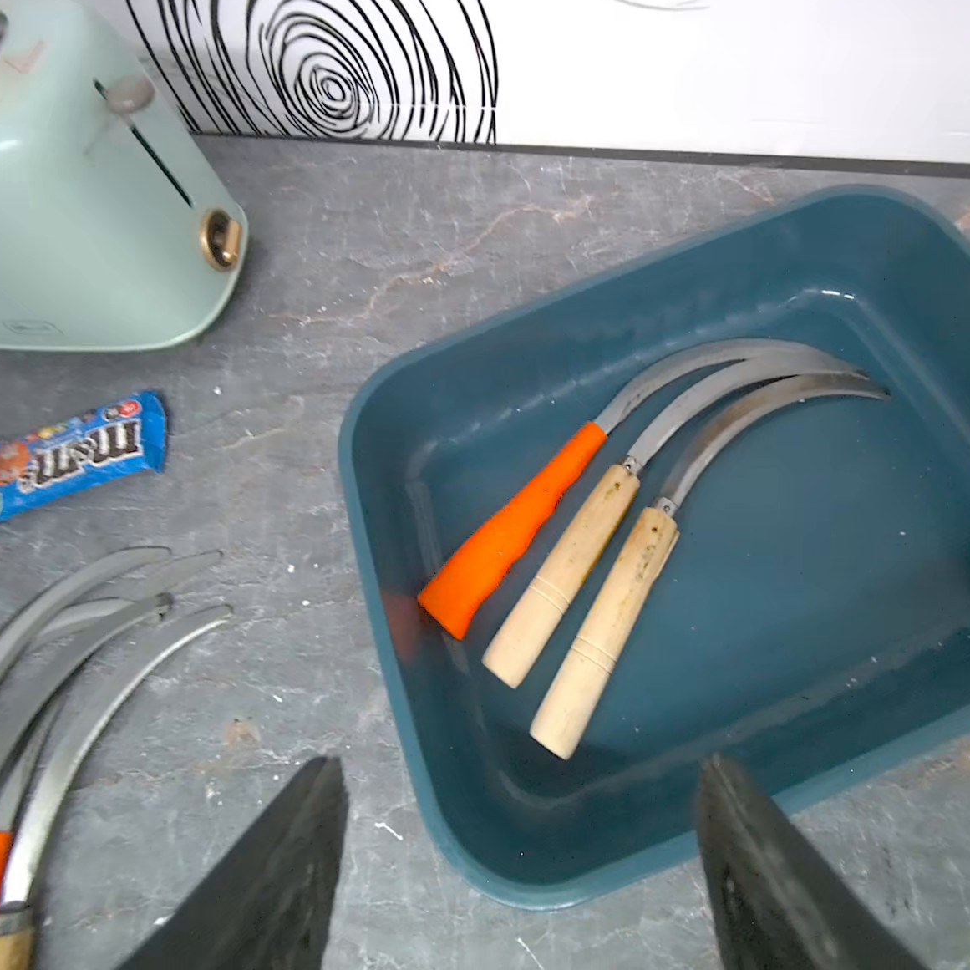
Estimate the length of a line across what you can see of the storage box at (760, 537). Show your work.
Physical size ≈ 25.1 cm
Opposite edges: (643, 258), (862, 780)
Size in pixels = √((862 − 643)² + (780 − 258)²) = 566 px
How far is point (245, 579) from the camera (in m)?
0.34
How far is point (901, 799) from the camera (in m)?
0.27
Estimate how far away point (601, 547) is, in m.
0.31
